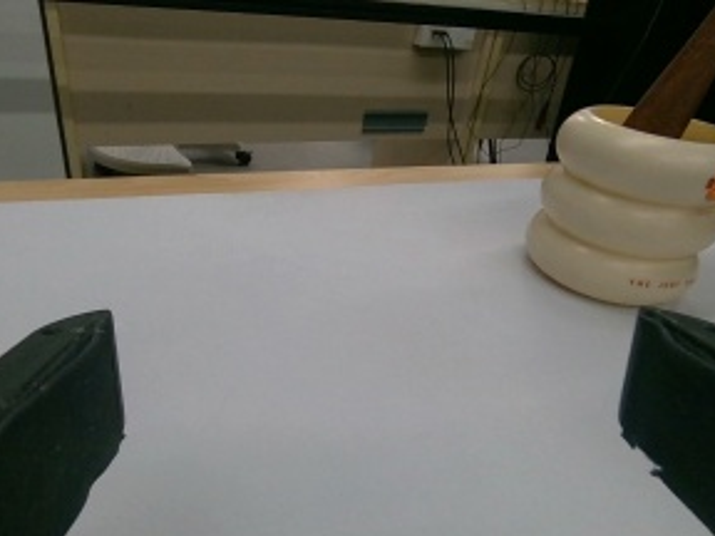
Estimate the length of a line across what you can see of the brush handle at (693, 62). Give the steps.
Physical size ≈ 2.3 cm
Endpoints: (679, 52), (713, 77)
Size in pixels = √((713 - 679)² + (77 - 52)²) = 42 px
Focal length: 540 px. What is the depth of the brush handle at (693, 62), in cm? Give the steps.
Depth = focal length × physical size / size in pixels = 540 × 2.3 / 42 = 29.6 cm
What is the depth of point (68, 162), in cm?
130.1
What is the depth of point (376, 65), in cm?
146.3
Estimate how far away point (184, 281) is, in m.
0.304
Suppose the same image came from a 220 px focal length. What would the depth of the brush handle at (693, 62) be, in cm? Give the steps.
Depth = focal length × physical size / size in pixels = 220 × 2.3 / 42 = 12.0 cm
